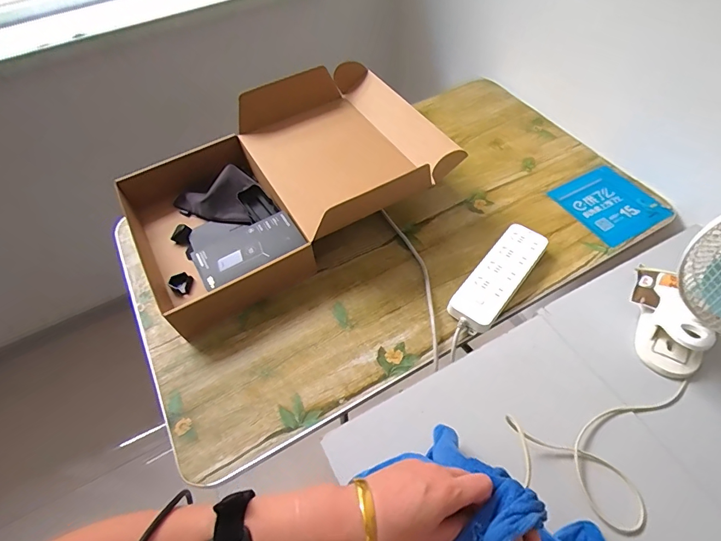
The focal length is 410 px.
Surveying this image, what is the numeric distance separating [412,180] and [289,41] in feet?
2.507

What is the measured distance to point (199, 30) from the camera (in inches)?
37.86

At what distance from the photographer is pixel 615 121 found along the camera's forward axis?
4.708 ft

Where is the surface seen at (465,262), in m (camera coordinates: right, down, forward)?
(0.195, -0.016, 0.763)

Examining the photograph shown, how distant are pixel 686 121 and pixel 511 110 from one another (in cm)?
78.8

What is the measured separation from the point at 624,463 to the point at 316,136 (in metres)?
0.772

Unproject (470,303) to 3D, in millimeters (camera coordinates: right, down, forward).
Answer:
(179, 53, 673)

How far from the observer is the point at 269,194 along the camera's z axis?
80.6cm

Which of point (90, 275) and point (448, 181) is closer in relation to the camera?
point (448, 181)

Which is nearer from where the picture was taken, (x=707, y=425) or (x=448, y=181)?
(x=707, y=425)

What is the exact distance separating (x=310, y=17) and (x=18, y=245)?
3.085 feet

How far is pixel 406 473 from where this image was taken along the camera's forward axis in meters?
0.325

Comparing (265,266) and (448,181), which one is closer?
(265,266)

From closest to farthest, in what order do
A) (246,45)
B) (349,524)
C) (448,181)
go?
(349,524)
(448,181)
(246,45)

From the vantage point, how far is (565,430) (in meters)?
0.554

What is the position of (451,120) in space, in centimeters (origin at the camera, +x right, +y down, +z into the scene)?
(22.3, -36.7, 100.9)

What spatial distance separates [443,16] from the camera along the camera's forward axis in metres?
1.412

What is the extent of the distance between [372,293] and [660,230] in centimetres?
55.8

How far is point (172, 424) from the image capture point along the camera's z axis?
1.994 feet

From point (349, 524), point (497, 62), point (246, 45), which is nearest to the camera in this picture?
point (349, 524)

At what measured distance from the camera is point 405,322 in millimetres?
693

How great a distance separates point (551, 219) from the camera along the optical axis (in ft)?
2.644

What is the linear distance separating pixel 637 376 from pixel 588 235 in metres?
0.286
